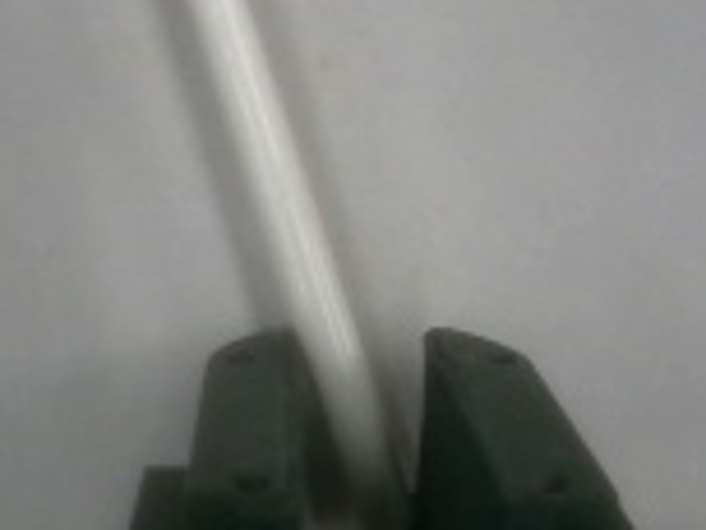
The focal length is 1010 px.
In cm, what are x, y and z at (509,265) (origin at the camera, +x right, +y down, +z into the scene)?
(1.7, 0.0, 11.5)

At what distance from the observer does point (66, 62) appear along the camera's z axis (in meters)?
0.105

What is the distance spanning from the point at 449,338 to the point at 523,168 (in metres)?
0.021

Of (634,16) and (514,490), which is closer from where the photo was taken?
(514,490)

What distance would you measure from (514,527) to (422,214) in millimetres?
50

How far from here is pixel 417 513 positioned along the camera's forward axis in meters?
0.093

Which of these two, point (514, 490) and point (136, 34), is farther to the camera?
point (136, 34)

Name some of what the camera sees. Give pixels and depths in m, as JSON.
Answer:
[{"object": "thin white chopstick", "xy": [219, 2], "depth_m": 0.108}]

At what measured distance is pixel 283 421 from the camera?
0.078m

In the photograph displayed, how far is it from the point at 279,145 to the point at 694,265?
1.96 inches

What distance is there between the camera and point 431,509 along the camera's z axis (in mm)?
88

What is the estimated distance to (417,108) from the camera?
11.3 cm

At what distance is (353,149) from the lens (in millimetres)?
111

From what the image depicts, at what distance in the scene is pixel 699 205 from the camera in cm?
11.9

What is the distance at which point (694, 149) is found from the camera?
0.391 ft

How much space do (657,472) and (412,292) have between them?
0.036 meters

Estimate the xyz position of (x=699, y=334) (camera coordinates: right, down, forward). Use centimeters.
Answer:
(4.0, 0.8, 11.9)
